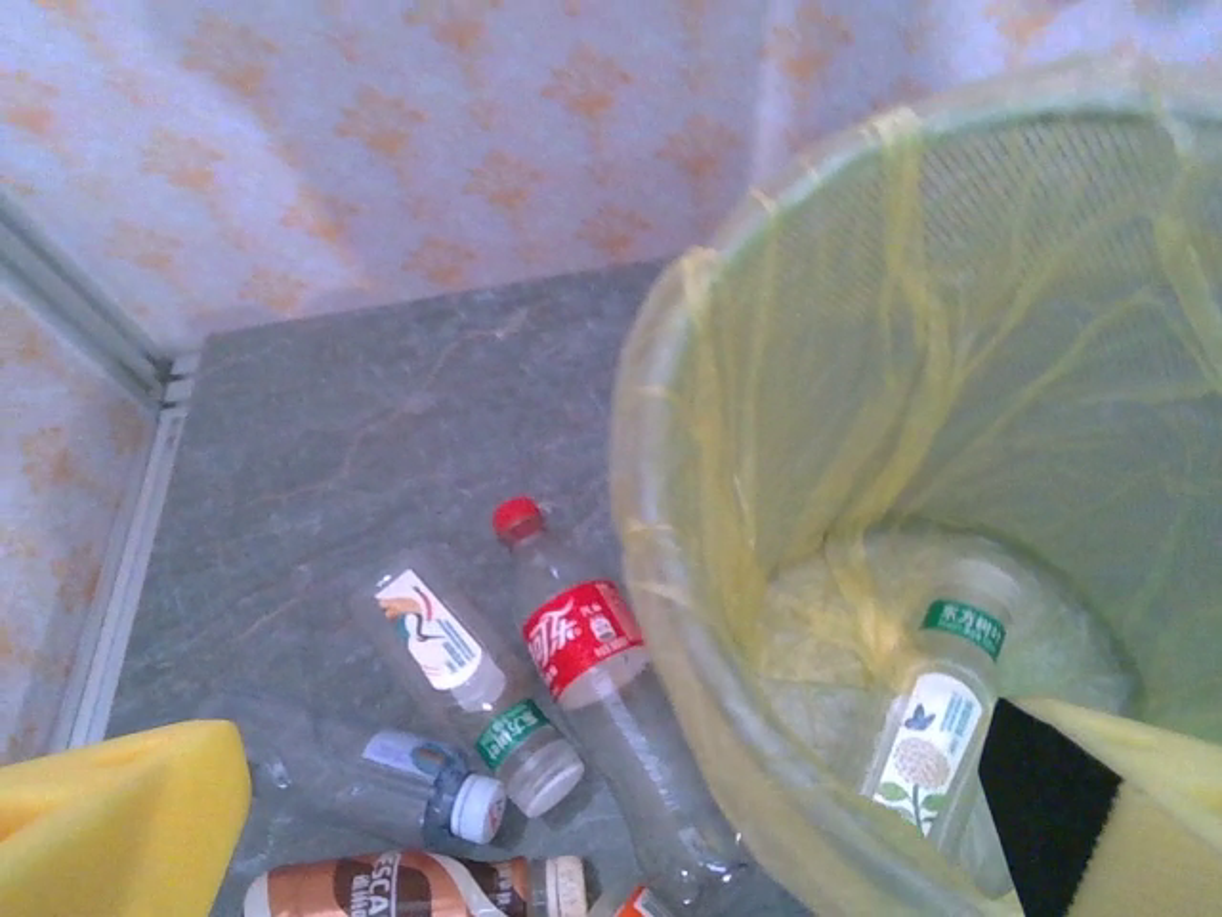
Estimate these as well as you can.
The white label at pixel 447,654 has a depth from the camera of 412 millimeters.
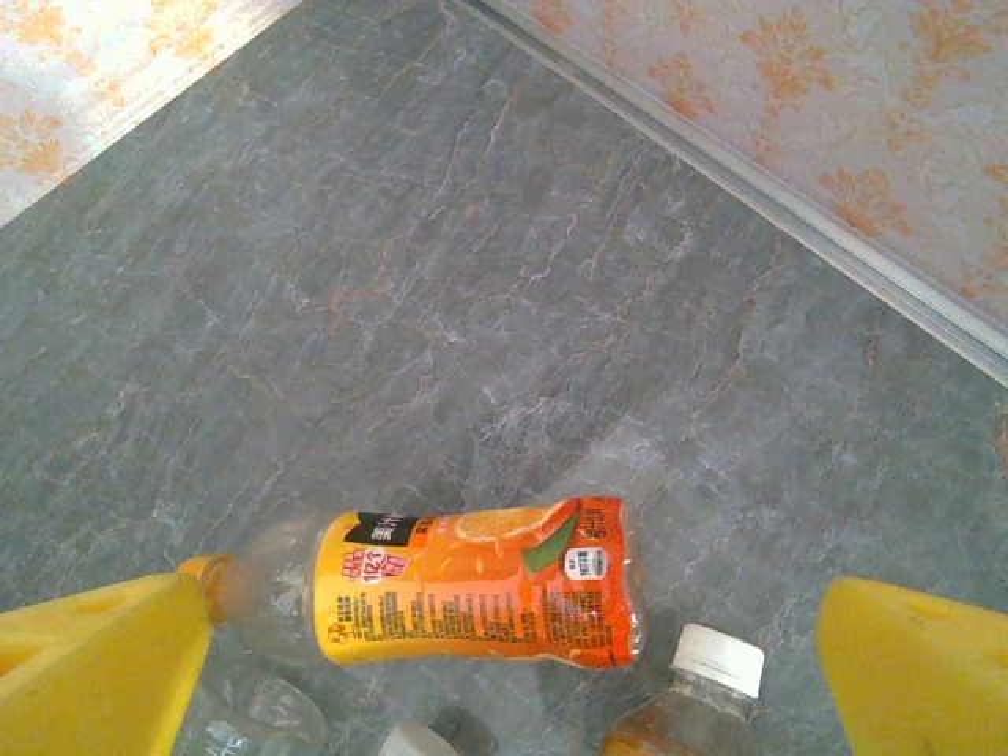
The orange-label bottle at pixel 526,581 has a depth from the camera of 224 millimeters.
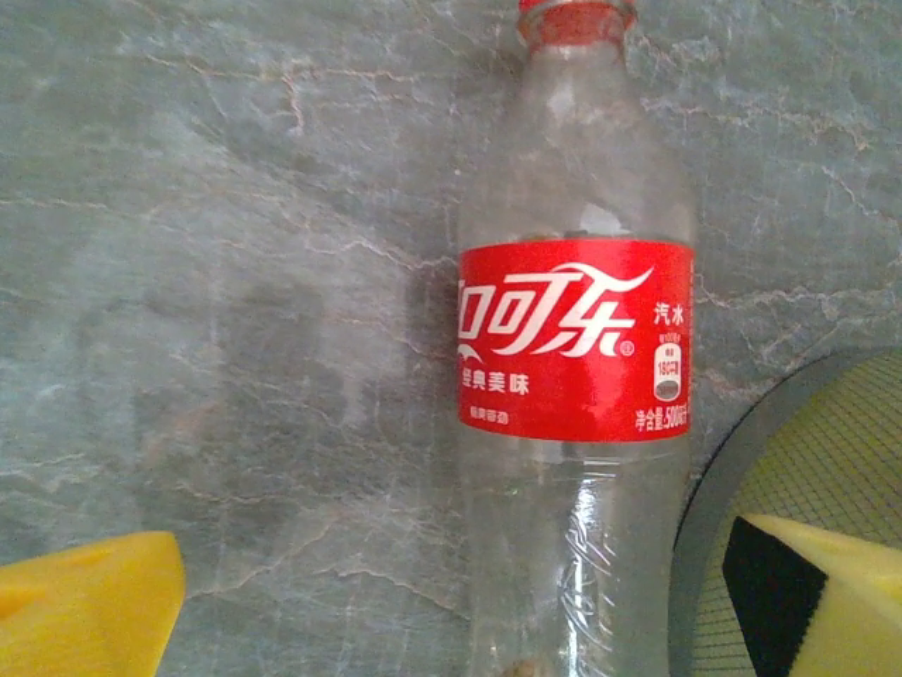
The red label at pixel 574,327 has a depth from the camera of 124 millimeters.
